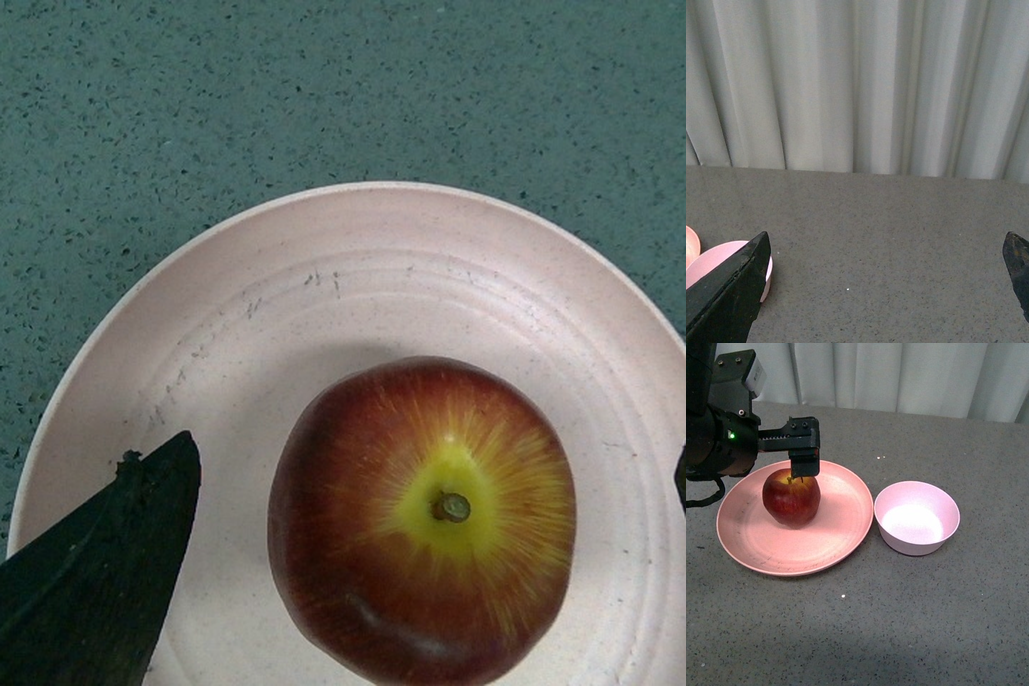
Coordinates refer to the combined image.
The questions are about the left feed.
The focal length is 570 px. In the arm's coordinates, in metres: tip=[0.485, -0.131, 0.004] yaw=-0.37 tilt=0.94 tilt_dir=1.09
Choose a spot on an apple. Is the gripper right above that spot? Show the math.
Apple: pixel (424, 522)
Where the gripper would land: (409, 479)
Error right in the image ≈ 0.003 m
Error up in the image ≈ -0.008 m
Image right, in the arm's axes = (cos(yaw), sin(yaw)) = (cos(-0.37), sin(-0.37)) = (0.932, -0.362)
Image up, in the arm's axes = (-sin(yaw), cos(yaw)) = (0.362, 0.932)
Move = error right × image right + error up × image up = 0.003 × (0.932, -0.362) + (-0.008) × (0.362, 0.932) = (0.000, -0.009) m
Target = tip + move = (0.485, -0.131) + (0.000, -0.009) = (0.485, -0.140) m
Length of the move = √(0.000² + (-0.009)²) = 0.009 m
Lined up (within 0.02 m)? 0.009 < 0.02, so yes
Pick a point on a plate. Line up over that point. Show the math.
Plate: pixel (394, 272)
Where the gripper would land: (409, 479)
Error right in the image ≈ 0.007 m (measured in the arm's xy plane; from this camera angle, the point appears left of the landing spot)
Error up in the image ≈ 0.084 m
Image right, in the arm's axes = (cos(yaw), sin(yaw)) = (cos(-0.37), sin(-0.37)) = (0.932, -0.362)
Image up, in the arm's axes = (-sin(yaw), cos(yaw)) = (0.362, 0.932)
Move = error right × image right + error up × image up = 0.007 × (0.932, -0.362) + 0.084 × (0.362, 0.932) = (0.037, 0.076) m
Target = tip + move = (0.485, -0.131) + (0.037, 0.076) = (0.522, -0.055) m
Length of the move = √(0.037² + 0.076²) = 0.085 m
Lined up before moving (within 0.02 m)? 0.085 ≥ 0.02, so no
